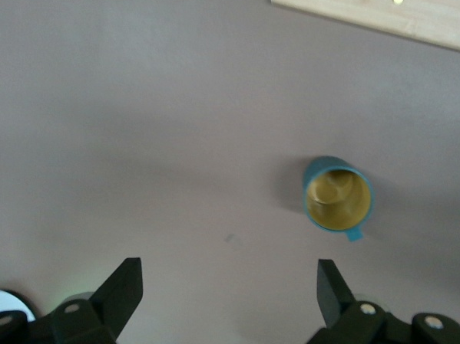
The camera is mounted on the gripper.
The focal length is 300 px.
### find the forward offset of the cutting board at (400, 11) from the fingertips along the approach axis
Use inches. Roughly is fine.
9

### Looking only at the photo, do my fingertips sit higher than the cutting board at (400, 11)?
no

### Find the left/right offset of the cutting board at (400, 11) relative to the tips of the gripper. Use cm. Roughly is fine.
right by 21

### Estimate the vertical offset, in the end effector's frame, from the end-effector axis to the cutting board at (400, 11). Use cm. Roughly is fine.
up by 24

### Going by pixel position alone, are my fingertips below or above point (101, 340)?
above

